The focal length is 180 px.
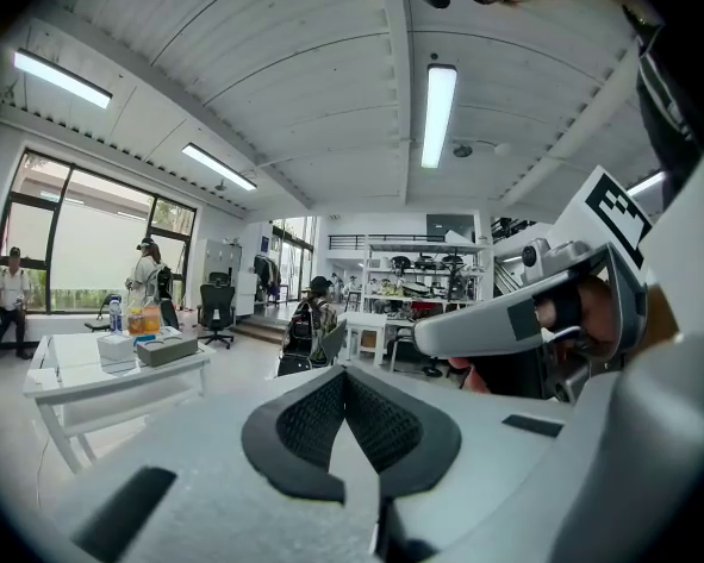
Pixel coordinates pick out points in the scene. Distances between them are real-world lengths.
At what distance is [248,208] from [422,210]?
4159mm

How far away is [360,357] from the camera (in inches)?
111.67

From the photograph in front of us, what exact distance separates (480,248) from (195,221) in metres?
5.501

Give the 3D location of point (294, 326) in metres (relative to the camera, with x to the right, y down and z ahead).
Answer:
(-0.514, 0.413, 1.556)

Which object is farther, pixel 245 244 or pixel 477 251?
pixel 245 244

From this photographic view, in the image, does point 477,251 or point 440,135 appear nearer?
point 440,135

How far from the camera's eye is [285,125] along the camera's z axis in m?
1.588

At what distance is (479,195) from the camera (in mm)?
2791

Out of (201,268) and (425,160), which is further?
(201,268)

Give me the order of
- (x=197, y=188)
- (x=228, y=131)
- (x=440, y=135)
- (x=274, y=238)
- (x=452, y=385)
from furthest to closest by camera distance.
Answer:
(x=274, y=238)
(x=197, y=188)
(x=452, y=385)
(x=228, y=131)
(x=440, y=135)

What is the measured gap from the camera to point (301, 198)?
3.305 m

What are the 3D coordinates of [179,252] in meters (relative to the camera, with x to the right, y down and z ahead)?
(-3.620, -0.583, 2.829)

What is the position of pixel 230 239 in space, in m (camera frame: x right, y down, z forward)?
(-2.751, -0.942, 3.526)

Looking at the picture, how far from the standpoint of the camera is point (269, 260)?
15.764ft

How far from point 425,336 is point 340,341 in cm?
168.0

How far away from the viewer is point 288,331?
5.019ft

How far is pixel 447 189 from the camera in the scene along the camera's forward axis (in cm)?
280.7

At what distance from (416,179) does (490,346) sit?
321.4 cm

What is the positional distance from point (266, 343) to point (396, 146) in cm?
376.0

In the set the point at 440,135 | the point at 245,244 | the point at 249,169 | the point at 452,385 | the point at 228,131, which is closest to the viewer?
the point at 440,135

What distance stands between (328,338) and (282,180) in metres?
2.671

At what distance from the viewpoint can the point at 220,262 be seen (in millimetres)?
3201

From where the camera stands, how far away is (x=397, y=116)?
1.452 meters
